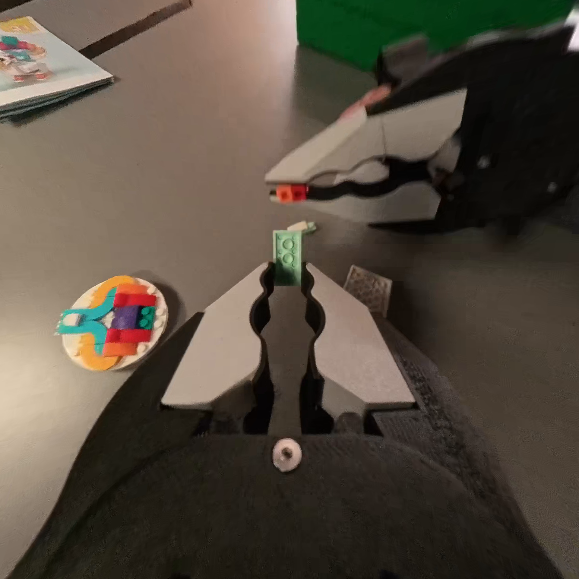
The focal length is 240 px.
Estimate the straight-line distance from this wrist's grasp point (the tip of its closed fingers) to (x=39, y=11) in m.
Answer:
0.53

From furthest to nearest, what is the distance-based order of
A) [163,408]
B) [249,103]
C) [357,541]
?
[249,103], [163,408], [357,541]

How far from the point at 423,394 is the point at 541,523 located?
167 mm

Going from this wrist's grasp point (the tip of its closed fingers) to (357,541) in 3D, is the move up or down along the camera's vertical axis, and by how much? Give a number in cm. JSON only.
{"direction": "down", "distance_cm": 5.6}

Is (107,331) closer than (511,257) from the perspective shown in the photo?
Yes

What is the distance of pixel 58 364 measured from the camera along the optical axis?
15.9 centimetres

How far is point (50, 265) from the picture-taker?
0.19m

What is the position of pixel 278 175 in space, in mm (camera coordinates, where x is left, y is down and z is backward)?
(7, -68, -144)

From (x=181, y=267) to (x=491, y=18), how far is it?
366mm

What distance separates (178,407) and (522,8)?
1.299 ft

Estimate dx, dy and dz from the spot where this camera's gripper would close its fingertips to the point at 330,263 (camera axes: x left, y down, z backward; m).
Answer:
(-0.033, -0.006, -0.049)

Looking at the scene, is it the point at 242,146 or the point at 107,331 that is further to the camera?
the point at 242,146

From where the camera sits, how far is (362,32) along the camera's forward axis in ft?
0.95

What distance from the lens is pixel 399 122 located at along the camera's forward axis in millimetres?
114

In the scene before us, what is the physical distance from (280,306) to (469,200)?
13.4 centimetres

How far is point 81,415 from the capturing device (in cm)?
14.8

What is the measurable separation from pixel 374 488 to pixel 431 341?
0.525 ft

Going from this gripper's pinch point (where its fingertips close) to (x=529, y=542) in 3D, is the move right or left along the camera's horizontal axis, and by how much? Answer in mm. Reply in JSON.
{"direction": "right", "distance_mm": 42}

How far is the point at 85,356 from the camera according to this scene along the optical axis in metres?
0.15

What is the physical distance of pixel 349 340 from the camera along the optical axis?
0.08 m

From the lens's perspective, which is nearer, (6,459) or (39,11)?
(6,459)

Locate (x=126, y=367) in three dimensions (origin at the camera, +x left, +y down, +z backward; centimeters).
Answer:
(10.8, 5.1, -16.1)

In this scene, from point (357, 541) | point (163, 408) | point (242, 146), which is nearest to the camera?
point (357, 541)

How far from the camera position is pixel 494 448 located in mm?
153

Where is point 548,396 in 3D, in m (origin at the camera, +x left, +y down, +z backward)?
(-0.178, 0.073, -0.167)

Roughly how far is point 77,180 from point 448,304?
338 millimetres

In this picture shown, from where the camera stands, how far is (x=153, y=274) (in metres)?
0.19
